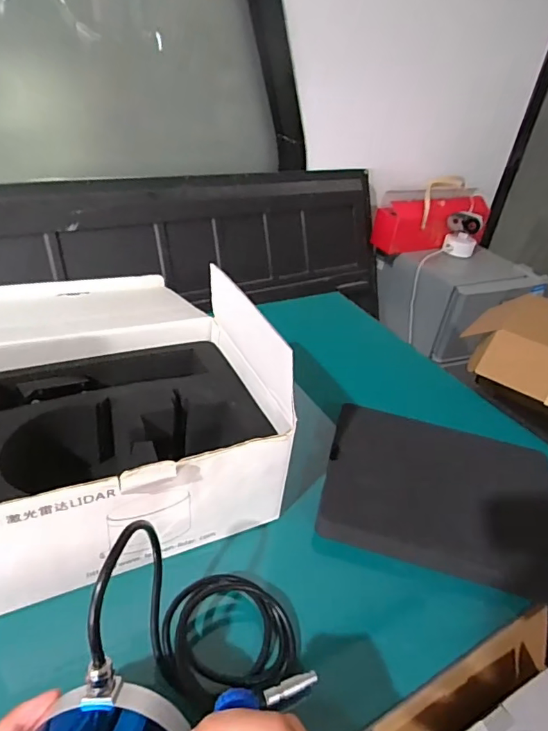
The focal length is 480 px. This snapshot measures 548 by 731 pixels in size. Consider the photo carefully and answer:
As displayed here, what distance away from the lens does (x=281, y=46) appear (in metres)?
1.138

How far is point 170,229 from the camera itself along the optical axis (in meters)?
1.035

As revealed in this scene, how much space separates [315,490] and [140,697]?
0.900ft

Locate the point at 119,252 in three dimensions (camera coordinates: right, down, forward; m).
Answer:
(-0.312, -0.229, 0.964)

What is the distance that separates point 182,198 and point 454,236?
0.742 metres

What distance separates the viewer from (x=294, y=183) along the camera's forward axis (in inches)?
47.33

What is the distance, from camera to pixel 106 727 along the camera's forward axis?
0.862 ft

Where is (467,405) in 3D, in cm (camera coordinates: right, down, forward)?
(28.4, 5.9, 70.0)

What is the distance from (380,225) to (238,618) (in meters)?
1.123

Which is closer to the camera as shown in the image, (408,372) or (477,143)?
(408,372)

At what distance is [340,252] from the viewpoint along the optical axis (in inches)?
51.21

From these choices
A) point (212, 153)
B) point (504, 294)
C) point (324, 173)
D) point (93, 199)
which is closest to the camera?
point (93, 199)

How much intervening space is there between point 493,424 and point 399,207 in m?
0.778

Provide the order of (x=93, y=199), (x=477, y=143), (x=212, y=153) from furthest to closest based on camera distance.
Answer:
(x=212, y=153) > (x=477, y=143) > (x=93, y=199)

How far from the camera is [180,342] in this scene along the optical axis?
549 millimetres

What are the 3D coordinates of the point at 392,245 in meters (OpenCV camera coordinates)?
(0.320, -0.322, 1.285)

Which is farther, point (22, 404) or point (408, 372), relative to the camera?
point (408, 372)

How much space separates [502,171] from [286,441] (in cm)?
148.4

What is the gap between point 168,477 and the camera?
1.174 feet

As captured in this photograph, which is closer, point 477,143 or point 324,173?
point 324,173

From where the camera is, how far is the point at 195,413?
47.8 centimetres

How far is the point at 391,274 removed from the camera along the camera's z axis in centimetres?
134.3

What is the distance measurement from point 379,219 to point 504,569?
3.379ft
